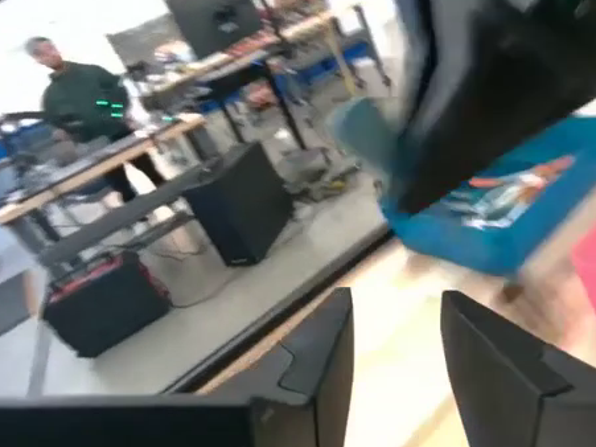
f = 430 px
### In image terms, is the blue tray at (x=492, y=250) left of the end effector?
No.

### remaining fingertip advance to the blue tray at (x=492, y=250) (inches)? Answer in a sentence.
The remaining forward travel before the fingers are even with the blue tray at (x=492, y=250) is 11.7 inches.

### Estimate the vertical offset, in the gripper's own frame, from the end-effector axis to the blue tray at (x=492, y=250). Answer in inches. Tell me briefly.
Move 4.2 inches down.

